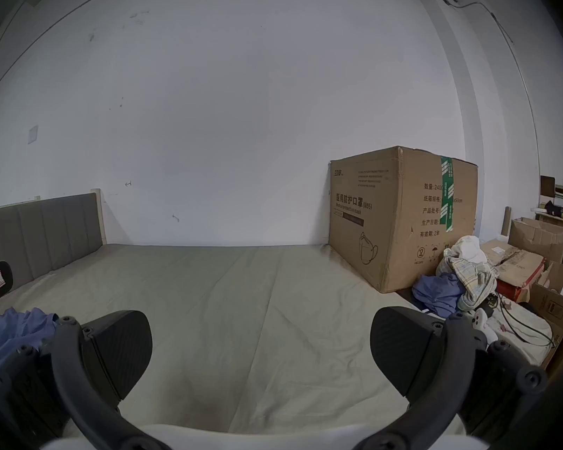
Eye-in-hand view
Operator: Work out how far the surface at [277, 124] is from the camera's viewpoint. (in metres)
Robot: approximately 1.041 metres
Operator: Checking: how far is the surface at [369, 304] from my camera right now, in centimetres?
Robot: approximately 57.3 centimetres
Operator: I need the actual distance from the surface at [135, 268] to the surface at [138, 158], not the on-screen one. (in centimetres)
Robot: approximately 69.6 centimetres
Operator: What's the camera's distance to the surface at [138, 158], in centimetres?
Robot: approximately 96.8 centimetres
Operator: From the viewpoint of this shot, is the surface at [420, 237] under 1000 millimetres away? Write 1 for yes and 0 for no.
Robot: 1
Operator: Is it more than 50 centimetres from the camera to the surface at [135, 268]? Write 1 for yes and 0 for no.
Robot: 1
